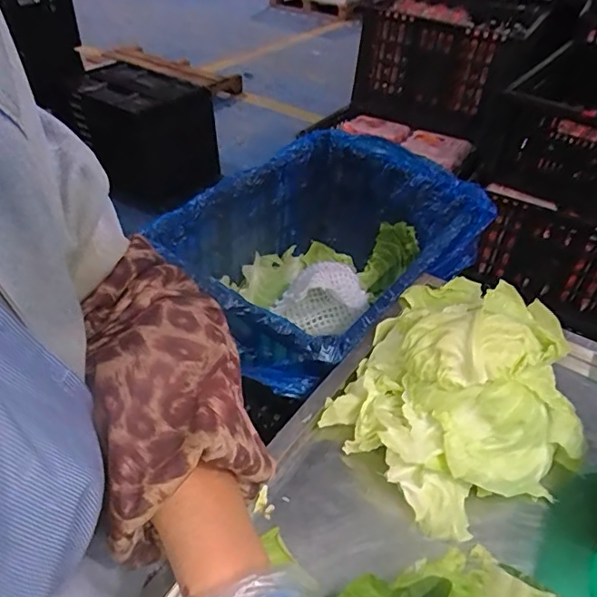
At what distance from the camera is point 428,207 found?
2.929ft

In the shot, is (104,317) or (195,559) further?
(104,317)

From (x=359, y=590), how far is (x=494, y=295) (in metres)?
0.338

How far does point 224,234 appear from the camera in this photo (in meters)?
0.832

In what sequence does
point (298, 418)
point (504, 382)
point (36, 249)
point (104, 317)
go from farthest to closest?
point (298, 418), point (504, 382), point (104, 317), point (36, 249)

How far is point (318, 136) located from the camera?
93.9cm

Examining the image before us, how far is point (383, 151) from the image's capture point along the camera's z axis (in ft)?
2.993

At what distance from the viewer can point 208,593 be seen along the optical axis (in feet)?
0.759

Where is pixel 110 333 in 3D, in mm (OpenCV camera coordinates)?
(-116, 21, 313)

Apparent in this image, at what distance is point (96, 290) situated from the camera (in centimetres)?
29.5

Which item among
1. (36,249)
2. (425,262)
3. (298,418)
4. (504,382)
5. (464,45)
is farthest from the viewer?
(464,45)

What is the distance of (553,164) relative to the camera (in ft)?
3.899

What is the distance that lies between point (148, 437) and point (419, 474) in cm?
27.7

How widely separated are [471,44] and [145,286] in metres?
1.297

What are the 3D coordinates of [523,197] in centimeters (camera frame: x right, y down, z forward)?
(54.7, -24.6, 125.4)

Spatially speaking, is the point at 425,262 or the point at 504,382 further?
the point at 425,262

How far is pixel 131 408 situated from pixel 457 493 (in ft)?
1.056

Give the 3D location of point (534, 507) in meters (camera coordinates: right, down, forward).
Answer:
(0.222, 0.196, 0.483)

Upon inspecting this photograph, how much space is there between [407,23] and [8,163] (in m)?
1.438

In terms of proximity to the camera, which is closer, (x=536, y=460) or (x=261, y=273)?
(x=536, y=460)

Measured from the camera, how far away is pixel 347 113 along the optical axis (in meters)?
1.597

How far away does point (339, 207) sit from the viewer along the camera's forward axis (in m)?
1.004

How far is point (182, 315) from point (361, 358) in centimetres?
29.5
